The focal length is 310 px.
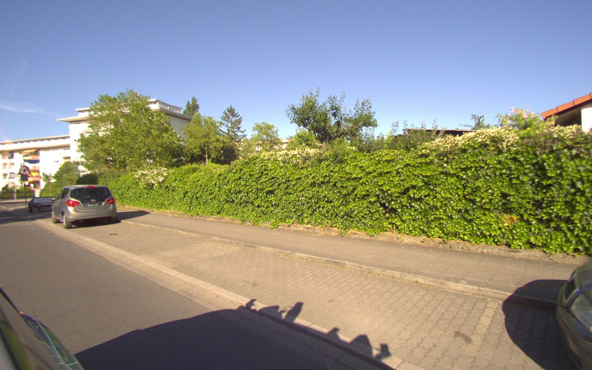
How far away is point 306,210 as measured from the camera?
8336 millimetres

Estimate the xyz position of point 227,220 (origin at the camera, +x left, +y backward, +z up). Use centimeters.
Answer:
(222, -1059, -122)

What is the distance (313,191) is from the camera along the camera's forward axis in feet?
25.9

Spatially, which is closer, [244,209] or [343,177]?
[343,177]

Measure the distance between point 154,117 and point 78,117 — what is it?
167ft

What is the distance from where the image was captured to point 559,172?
15.3 feet

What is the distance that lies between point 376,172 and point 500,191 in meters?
2.27

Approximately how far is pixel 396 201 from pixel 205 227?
18.5 ft

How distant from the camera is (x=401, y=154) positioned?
6571 millimetres

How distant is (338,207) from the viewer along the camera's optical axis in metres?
7.46

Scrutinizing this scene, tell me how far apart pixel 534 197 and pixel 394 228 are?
2.62 m

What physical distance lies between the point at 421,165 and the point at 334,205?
2377mm

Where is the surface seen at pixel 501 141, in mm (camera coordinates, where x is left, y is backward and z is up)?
(-3734, -5470, 728)

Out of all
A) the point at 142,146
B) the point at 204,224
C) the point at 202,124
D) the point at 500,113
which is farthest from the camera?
the point at 202,124

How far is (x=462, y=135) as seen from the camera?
5.82 meters

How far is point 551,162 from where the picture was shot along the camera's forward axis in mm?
4796

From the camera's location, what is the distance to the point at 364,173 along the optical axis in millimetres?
6790

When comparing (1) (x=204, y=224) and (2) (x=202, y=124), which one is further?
(2) (x=202, y=124)

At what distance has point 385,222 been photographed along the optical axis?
6.88 m

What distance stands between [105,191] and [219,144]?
138 ft

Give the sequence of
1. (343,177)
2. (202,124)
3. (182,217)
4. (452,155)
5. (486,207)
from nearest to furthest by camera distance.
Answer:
1. (486,207)
2. (452,155)
3. (343,177)
4. (182,217)
5. (202,124)

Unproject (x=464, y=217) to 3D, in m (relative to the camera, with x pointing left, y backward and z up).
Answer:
(-3.23, -5.75, -0.62)
